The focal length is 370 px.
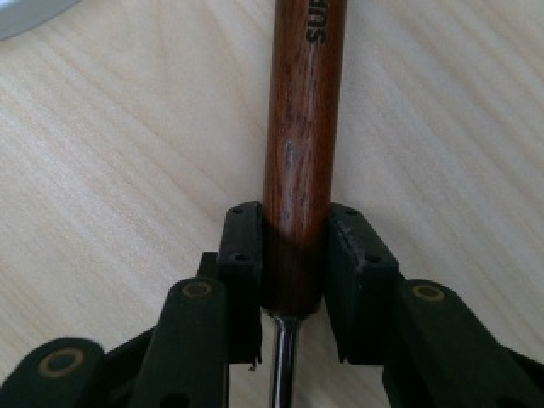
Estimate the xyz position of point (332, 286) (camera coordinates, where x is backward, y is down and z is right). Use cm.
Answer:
(-8.4, 1.9, 1.3)

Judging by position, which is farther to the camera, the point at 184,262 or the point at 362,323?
the point at 184,262

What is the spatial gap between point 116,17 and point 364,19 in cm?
7.1

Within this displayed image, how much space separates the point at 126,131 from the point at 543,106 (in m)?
0.123

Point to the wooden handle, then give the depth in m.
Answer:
(303, 160), 0.082 m

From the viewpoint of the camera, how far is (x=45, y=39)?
0.102 metres

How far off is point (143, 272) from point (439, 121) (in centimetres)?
9.9

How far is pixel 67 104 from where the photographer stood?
0.342 ft

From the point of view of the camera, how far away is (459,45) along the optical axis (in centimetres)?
10.9

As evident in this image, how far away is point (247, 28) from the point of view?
10.5 centimetres

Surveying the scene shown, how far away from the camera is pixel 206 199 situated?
0.359ft

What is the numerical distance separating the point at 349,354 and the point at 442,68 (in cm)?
8.5

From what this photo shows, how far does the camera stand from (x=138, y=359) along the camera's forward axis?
0.066 m

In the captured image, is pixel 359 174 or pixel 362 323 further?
pixel 359 174

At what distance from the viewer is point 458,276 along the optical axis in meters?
0.116

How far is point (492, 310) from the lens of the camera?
4.66 inches

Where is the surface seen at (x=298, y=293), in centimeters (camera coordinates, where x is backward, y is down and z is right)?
(-8.5, 2.0, 0.6)

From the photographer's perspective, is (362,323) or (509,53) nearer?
(362,323)
